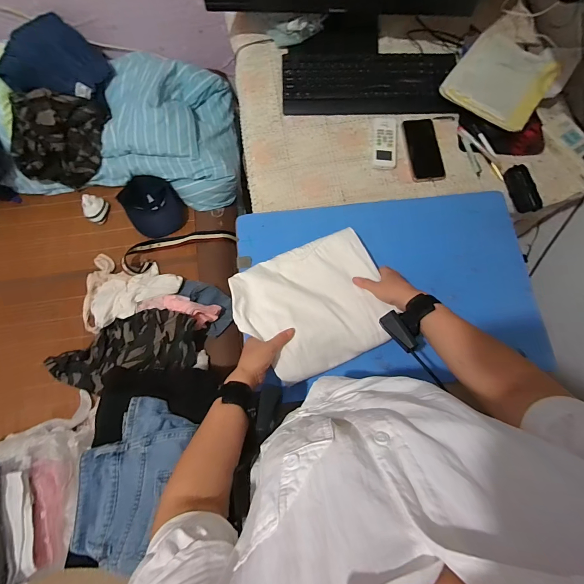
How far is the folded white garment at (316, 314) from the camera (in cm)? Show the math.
Edges: (239, 330), (379, 270)
Actual size across the view ≈ 28.4 cm
Size in the image = √((379 − 239)² + (330 − 270)²) = 152 px
Focal length ≈ 310 px
Depth = focal length × actual size ÷ size in the image = 310 × 28.4 ÷ 152 = 57.9 cm
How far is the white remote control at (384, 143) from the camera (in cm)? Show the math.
Edges: (384, 118), (384, 169)
Actual size across the view ≈ 12.4 cm
Size in the image = 169 − 118 = 51 px
Depth = focal length × actual size ÷ size in the image = 310 × 12.4 ÷ 51 = 75.4 cm
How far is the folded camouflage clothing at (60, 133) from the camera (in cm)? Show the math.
Edges: (12, 117), (110, 117)
Actual size across the view ≈ 30.9 cm
Size in the image = 110 − 12 = 98 px
Depth = focal length × actual size ÷ size in the image = 310 × 30.9 ÷ 98 = 97.7 cm
